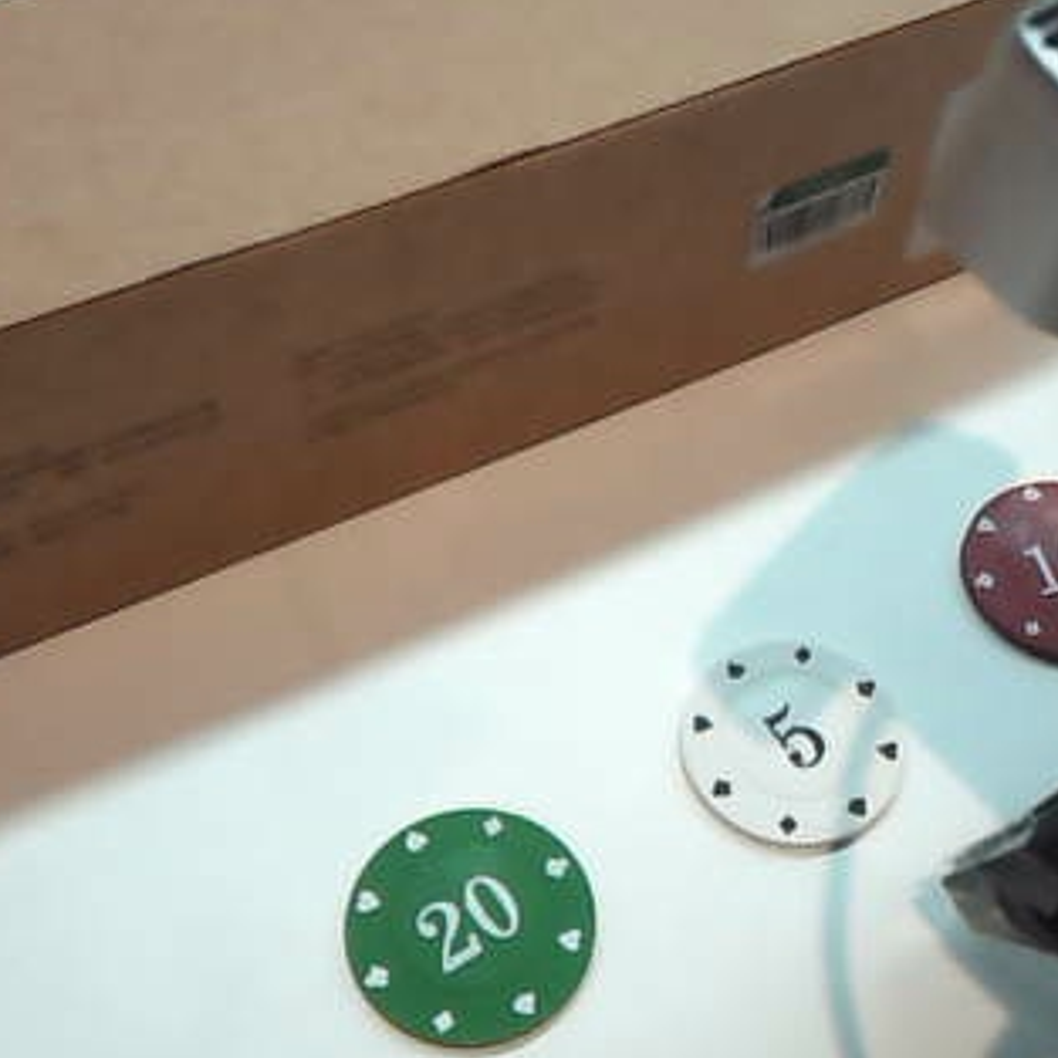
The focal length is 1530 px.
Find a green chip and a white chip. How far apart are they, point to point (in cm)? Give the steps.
Green chip: at (474, 914), depth ≈ 23.8 cm
White chip: at (789, 728), depth ≈ 26.1 cm
Offset across the image ≈ 5.8 cm
Depth offset = 26.1 - 23.8 = 2.3 cm
Straight-line distance = sqrt(offset across the image^2 + depth offset^2) = sqrt(5.8^2 + 2.3^2) = 6.2 cm
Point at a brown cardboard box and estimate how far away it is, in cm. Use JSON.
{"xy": [18, 312], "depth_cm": 20.5}
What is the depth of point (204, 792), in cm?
24.6
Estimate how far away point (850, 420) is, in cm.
29.5
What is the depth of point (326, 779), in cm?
24.9
